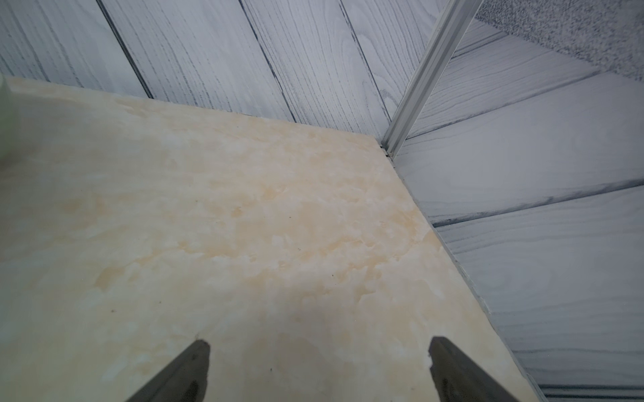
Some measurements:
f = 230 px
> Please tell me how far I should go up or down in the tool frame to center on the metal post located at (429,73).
11.4 centimetres up.
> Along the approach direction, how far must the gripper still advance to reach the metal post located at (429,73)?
37.5 centimetres.
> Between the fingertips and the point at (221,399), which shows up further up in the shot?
The fingertips.
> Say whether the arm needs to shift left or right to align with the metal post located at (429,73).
Right.
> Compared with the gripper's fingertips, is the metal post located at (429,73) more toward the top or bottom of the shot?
Top.
